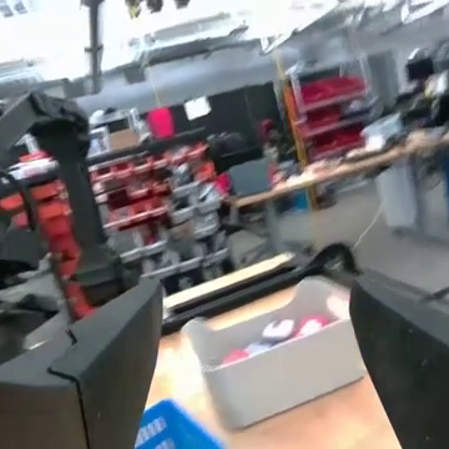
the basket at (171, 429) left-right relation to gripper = Left.
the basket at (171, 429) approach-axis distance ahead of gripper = 21.5 cm.
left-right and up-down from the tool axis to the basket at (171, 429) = 5.7 cm left, 28.5 cm down.
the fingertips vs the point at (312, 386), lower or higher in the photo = Higher.
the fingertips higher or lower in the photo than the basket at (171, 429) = Higher.
